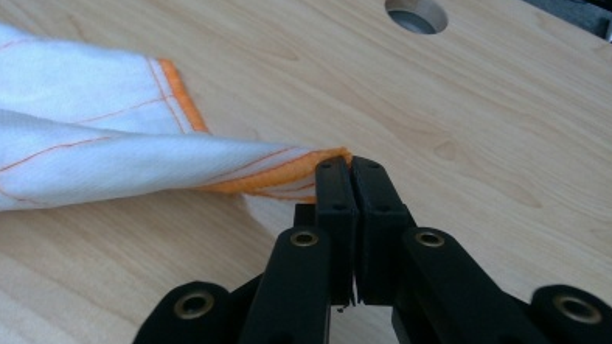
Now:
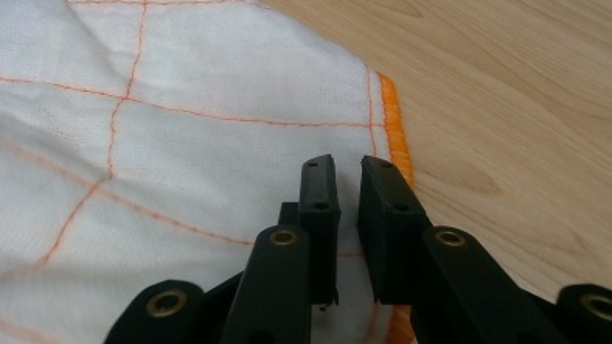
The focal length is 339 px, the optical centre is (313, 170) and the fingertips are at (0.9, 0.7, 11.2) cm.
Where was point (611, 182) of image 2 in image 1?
[426, 180]
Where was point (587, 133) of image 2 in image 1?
[414, 144]
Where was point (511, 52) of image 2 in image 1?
[365, 85]
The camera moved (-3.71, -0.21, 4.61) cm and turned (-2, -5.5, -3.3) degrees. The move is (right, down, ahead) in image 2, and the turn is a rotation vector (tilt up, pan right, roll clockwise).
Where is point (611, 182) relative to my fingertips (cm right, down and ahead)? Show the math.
Same point in image 1: (426, 180)
Lens distortion: small
With the camera's turn undone = (426, 180) rotated by (2, 5.5, 3.3) degrees = (463, 176)
Disparity in x = 463 − 611 = -148 px
Pixels from centre = 463 − 313 = 150 px
Depth = (focal length × move right − pixels from centre × move ahead) / disparity = (339 × (-3.71) − 150 × 4.61) / (-148) = (-1257.69 − 691.5) / (-148) = -1949.19 / (-148) = 13.2 cm
Right of the camera = (x − centre x) × depth / focal length = (611 − 313) × 13.2 / 339 = 11.6 cm
Down from the camera = (y − centre y) × depth / focal length = (182 − 170) × 13.2 / 339 = 0.5 cm
From the fingertips = (right, down, depth) − fingertips = (11.6, 0.5, 13.2) − (0.9, 0.7, 11.2) = (10.7, -0.2, 2.0) cm
If I closed now, would that point be between the fingertips? no
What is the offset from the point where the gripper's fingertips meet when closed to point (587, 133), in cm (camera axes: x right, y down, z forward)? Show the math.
Same point in image 1: (414, 144)
Lens distortion: small
With the camera's turn undone = (414, 144) rotated by (2, 5.5, 3.3) degrees = (453, 138)
Disparity in x = 453 − 587 = -134 px
Pixels from centre = 453 − 313 = 140 px
Depth = (focal length × move right − pixels from centre × move ahead) / disparity = (339 × (-3.71) − 140 × 4.61) / (-134) = (-1257.69 − 645.4) / (-134) = -1903.09 / (-134) = 14.2 cm
Right of the camera = (x − centre x) × depth / focal length = (587 − 313) × 14.2 / 339 = 11.5 cm
Down from the camera = (y − centre y) × depth / focal length = (133 − 170) × 14.2 / 339 = -1.5 cm
From the fingertips = (right, down, depth) − fingertips = (11.5, -1.5, 14.2) − (0.9, 0.7, 11.2) = (10.6, -2.2, 3.0) cm
If I closed now, would that point be between the fingertips? no
